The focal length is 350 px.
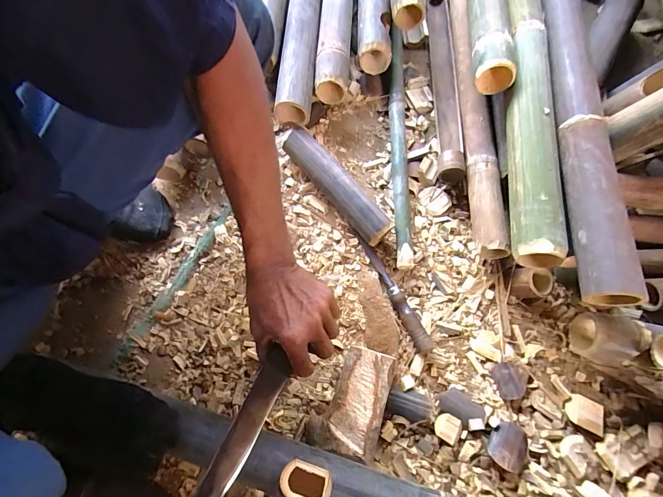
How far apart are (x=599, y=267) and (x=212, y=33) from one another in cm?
48.9

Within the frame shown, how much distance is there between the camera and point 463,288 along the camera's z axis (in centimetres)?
58.5

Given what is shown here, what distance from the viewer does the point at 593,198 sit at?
17.93 inches

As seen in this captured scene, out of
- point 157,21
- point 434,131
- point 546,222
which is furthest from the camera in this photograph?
point 434,131

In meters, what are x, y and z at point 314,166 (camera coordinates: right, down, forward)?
(-0.028, -0.140, 0.595)

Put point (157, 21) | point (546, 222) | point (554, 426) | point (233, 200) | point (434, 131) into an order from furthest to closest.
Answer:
point (434, 131) → point (554, 426) → point (546, 222) → point (233, 200) → point (157, 21)

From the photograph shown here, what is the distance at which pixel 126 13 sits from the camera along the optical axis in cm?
21.4

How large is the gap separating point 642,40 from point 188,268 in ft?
3.582

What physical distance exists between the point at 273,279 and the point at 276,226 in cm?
5.8

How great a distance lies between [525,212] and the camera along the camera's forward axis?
1.581 feet

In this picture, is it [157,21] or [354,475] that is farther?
[354,475]

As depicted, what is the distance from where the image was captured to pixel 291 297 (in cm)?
38.6

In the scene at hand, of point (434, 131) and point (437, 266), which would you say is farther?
point (434, 131)

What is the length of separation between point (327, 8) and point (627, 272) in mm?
659

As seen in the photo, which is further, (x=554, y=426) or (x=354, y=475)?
(x=554, y=426)

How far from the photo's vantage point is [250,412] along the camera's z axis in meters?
0.387

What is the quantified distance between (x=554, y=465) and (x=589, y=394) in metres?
0.122

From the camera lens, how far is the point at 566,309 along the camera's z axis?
1.884 feet

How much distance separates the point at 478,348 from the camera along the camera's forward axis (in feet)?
1.780

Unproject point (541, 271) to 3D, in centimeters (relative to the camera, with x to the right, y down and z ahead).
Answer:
(33.0, 3.7, 54.6)

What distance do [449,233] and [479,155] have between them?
0.468ft

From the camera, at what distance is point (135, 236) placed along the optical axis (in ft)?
1.872

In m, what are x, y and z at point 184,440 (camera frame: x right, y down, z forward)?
(-0.177, 0.231, 0.418)
